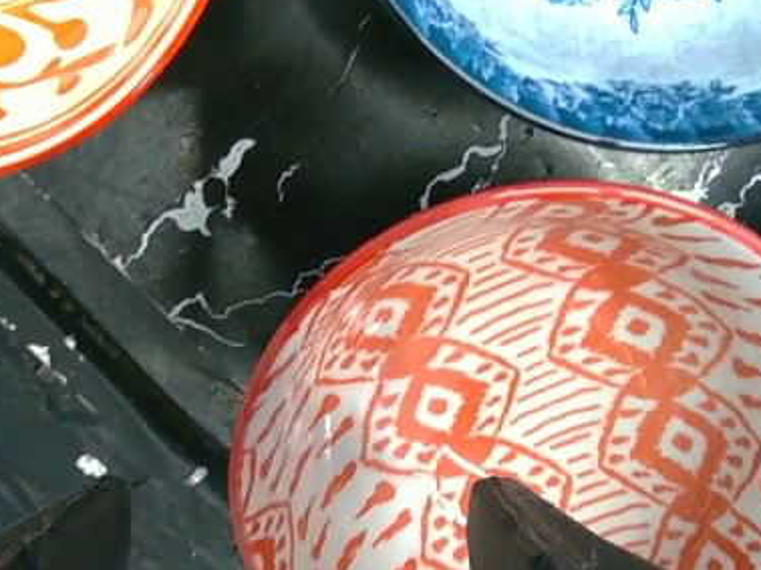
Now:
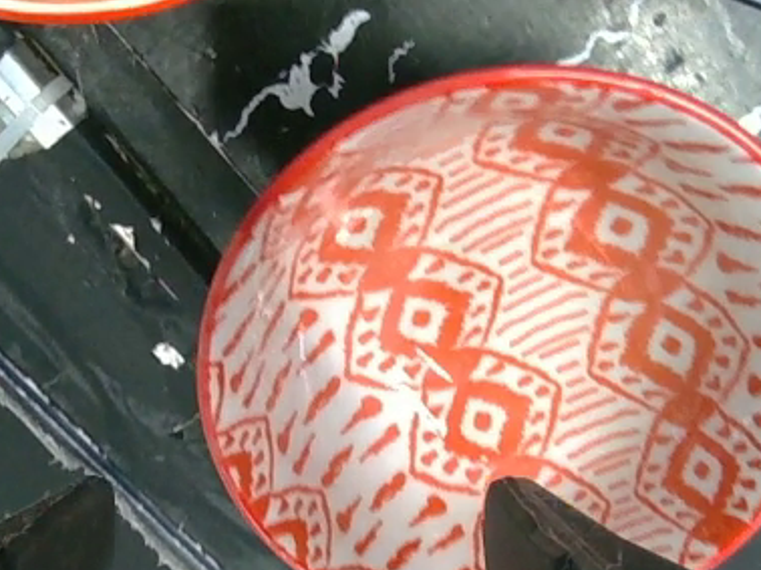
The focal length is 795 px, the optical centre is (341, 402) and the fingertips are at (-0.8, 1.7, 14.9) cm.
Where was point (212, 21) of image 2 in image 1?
[108, 154]
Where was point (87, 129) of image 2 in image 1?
out of view
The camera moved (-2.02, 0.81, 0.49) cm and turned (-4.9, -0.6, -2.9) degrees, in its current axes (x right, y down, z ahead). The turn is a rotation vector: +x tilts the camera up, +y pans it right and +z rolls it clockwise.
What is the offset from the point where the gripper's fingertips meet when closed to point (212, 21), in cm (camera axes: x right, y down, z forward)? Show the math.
In image 1: (108, 154)
Lens distortion: small
Corrected for the turn = (108, 154) rotated by (4.9, 0.6, 2.9) degrees = (125, 66)
Shift in x = 125 - 212 = -87 px
Pixels from centre = 125 - 341 = -216 px
Depth = (focal length · move right - pixels from centre · move ahead) / shift = (795 · (-2.02) - (-216) · 0.49) / (-87) = (-1605.9 - (-105.84)) / (-87) = -1500.06 / (-87) = 17.2 cm
Right of the camera = (x - centre x) · depth / focal length = (212 - 341) · 17.2 / 795 = -2.8 cm
Down from the camera = (y - centre y) · depth / focal length = (21 - 402) · 17.2 / 795 = -8.2 cm
Offset = (right, down, depth) - fingertips = (-2.8, -8.2, 17.2) - (-0.8, 1.7, 14.9) = (-2.0, -9.9, 2.3) cm
Between the fingers? no
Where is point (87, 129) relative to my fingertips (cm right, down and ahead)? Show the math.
In image 1: out of view, so can't triangulate
Depth ≈ 18.9 cm
Right of the camera = (x - centre x) · depth / focal length = (87 - 341) · 18.9 / 795 = -6.0 cm
Down from the camera = (y - centre y) · depth / focal length = (129 - 402) · 18.9 / 795 = -6.5 cm
Offset = (right, down, depth) - fingertips = (-6.0, -6.5, 18.9) - (-0.8, 1.7, 14.9) = (-5.2, -8.2, 4.0) cm
Between the fingers? no
